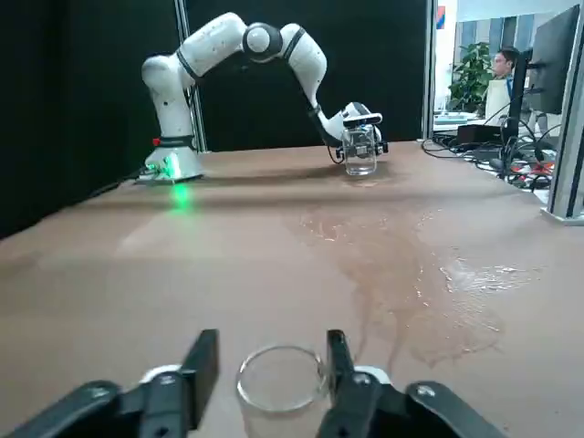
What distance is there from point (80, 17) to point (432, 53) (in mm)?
1423

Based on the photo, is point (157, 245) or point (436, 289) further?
point (157, 245)

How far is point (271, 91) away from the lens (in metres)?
1.767

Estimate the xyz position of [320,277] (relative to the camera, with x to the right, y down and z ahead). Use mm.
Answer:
(39, 81, 500)

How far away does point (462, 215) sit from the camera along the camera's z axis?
70.1 centimetres

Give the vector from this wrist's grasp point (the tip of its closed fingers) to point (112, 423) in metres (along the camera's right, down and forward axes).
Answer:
(-0.041, 0.001, -0.060)

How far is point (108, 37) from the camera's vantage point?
1.187 m

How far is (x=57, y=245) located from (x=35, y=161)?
319 mm

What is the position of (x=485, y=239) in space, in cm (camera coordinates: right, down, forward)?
(32.0, 3.2, 58.4)

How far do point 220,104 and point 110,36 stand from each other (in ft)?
2.167

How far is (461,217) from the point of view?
2.262ft

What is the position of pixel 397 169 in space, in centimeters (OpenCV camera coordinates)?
(34.1, -16.8, 115.7)

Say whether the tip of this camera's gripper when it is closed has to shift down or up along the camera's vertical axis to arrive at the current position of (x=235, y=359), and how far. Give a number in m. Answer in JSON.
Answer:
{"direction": "down", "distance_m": 0.084}

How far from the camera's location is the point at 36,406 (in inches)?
12.31

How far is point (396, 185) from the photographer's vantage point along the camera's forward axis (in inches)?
37.94

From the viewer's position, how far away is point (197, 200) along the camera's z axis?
95.8 centimetres

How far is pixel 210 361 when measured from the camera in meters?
0.135

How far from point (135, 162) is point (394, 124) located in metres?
1.212

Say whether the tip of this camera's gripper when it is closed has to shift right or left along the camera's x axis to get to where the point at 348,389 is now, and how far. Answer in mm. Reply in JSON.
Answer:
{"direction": "right", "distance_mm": 24}

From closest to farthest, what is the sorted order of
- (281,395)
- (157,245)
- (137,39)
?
1. (281,395)
2. (157,245)
3. (137,39)

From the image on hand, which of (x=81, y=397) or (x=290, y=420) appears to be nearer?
(x=81, y=397)

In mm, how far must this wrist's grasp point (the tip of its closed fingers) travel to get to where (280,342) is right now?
228

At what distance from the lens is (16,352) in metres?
0.386

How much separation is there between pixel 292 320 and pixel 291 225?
1.052 feet

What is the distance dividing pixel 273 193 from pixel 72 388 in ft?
2.277

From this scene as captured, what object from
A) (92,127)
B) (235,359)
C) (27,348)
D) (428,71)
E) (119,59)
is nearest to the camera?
(235,359)

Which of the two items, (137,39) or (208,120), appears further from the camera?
(208,120)
